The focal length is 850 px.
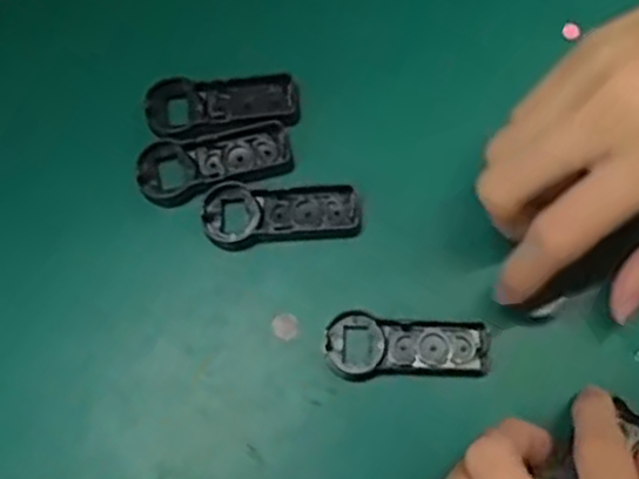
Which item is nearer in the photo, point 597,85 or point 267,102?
point 597,85

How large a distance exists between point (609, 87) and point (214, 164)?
0.466 ft

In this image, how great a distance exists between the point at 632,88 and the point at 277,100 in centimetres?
13.1

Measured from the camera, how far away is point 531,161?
0.819 feet

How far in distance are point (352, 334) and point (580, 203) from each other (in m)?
0.092

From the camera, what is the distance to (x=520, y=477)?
23.7 centimetres

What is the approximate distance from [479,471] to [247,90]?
16.1 centimetres

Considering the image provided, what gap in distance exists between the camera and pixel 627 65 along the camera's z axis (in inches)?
9.38

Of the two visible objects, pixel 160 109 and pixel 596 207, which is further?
pixel 160 109

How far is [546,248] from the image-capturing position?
0.792 feet

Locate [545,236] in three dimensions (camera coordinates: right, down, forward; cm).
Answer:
(6.5, -0.1, 24.2)

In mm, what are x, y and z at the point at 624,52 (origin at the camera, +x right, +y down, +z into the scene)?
(88, -54, 242)

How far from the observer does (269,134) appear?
0.310 meters

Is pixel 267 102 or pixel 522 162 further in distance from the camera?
pixel 267 102

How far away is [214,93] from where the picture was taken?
31.5 cm

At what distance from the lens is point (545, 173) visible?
247 mm

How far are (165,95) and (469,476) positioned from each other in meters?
0.173

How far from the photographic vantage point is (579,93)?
0.242m

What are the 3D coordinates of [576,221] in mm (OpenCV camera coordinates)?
(72, -5, 236)

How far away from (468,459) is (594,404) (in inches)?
1.91

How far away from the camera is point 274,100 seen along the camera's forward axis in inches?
12.40
